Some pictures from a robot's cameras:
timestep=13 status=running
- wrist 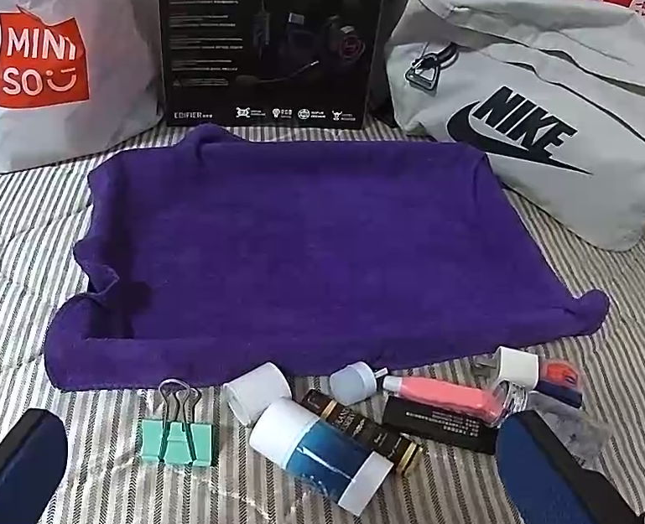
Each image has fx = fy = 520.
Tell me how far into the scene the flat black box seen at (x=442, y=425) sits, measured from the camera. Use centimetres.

The depth is 29.3 centimeters.

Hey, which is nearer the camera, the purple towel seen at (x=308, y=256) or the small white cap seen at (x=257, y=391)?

Closer: the small white cap

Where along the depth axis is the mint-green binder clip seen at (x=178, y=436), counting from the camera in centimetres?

Its depth is about 26.7 centimeters.

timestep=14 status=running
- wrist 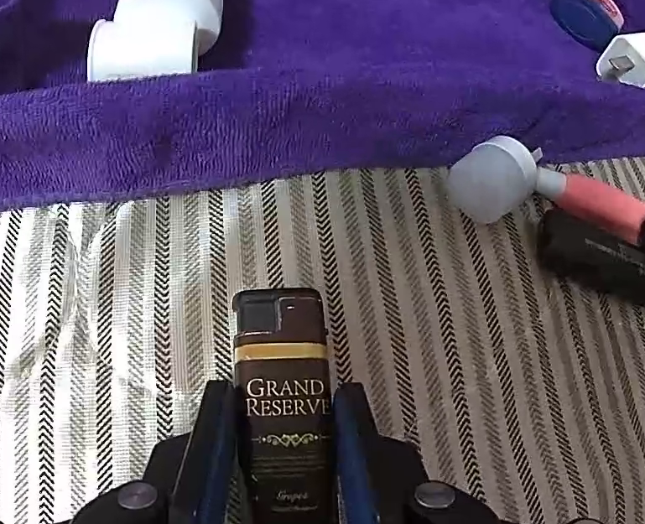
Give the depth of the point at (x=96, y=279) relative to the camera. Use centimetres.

It's 13.0 centimeters away.

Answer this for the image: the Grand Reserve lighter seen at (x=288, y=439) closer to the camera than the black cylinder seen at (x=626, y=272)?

yes

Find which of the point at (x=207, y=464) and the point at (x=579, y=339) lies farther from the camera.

The point at (x=579, y=339) is deeper.

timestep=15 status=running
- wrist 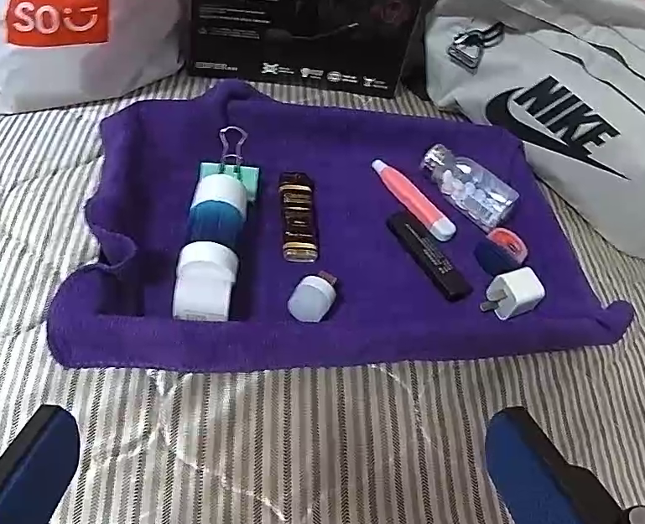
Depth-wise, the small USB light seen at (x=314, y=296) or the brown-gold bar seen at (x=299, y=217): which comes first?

The small USB light, by the look of it.

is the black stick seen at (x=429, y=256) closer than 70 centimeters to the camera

yes

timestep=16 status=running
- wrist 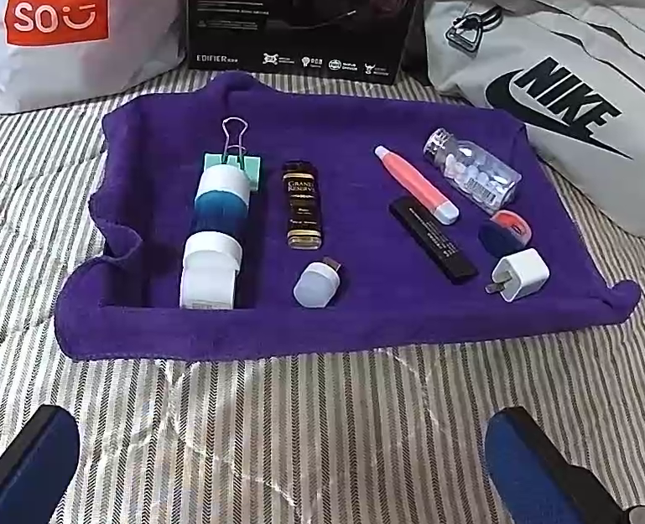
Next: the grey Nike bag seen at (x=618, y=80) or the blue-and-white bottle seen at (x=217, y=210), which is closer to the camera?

The nearer one is the blue-and-white bottle.

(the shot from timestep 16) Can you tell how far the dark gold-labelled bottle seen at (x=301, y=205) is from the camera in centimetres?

Estimated at 35.5 centimeters.

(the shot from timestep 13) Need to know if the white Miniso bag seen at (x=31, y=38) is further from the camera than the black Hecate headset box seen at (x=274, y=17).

no

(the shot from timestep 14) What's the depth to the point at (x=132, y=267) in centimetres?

Depth: 13.4 centimeters.

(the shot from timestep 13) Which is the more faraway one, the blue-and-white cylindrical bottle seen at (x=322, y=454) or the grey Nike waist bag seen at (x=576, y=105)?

I think the grey Nike waist bag.

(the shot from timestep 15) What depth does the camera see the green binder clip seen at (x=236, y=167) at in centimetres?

That's 35.9 centimeters.

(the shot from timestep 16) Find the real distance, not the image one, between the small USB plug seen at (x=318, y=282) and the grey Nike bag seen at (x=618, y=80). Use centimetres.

I get 30.8 centimeters.

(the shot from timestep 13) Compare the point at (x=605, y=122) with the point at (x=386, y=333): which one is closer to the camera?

The closer one is the point at (x=386, y=333).

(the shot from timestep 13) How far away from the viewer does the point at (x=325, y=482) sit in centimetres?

It's roughly 24.8 centimeters from the lens.

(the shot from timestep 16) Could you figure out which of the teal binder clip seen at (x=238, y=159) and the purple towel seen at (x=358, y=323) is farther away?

The teal binder clip is deeper.

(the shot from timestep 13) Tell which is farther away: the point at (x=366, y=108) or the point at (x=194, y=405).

Probably the point at (x=366, y=108).

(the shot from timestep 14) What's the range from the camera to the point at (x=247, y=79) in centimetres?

The depth is 12.1 centimeters.

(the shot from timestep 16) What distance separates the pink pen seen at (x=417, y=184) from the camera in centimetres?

38.4 centimeters, roughly.

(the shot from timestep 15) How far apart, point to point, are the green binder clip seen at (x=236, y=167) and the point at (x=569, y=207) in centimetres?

Just about 31.1 centimeters.

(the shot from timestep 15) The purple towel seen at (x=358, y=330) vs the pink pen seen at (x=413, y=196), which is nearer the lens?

The purple towel, it seems.

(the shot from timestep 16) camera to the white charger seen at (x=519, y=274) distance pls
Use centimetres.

Around 32.7 centimeters.

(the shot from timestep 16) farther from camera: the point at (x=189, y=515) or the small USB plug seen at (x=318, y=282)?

I think the small USB plug seen at (x=318, y=282).

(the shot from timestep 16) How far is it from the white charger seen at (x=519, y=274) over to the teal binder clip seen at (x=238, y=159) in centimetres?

Best guess: 21.1 centimeters.

